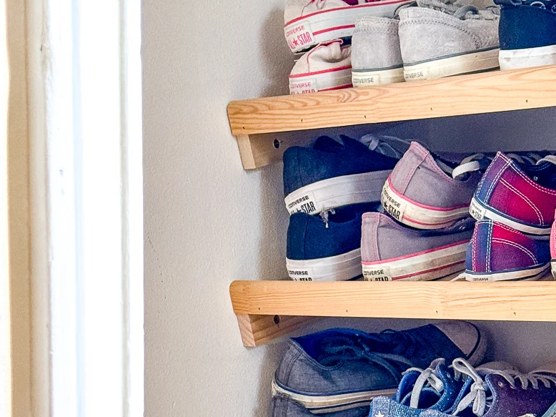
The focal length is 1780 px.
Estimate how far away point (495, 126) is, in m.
2.139
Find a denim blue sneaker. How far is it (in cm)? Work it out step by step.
Location: (367, 361)
Endpoints: (271, 384), (484, 338)
Size in the image = sqrt((484 - 271)^2 + (384 - 338)^2) = 218 px
Actual size: about 25.0 cm
Distance from the camera = focal length * actual size / size in the image = 1780 * 25.0 / 218 = 204.1 cm
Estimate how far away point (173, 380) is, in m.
1.993
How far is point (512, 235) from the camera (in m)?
1.854
